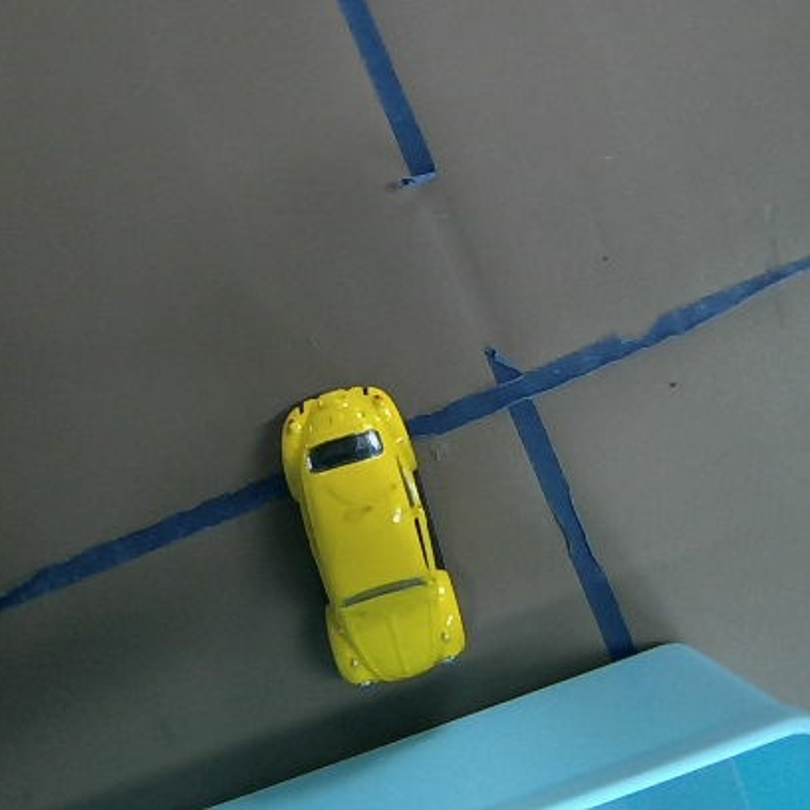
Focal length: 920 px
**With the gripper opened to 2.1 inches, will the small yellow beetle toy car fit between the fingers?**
yes

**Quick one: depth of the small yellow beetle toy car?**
The camera is separated from the small yellow beetle toy car by 12.5 inches.

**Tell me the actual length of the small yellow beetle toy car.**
At full length, the small yellow beetle toy car measures close to 4.1 inches.

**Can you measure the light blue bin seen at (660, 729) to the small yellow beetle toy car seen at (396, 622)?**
The 3D distance between the light blue bin seen at (660, 729) and the small yellow beetle toy car seen at (396, 622) comes to 3.7 inches.

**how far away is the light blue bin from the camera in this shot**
The light blue bin sits 10.7 inches from the camera.

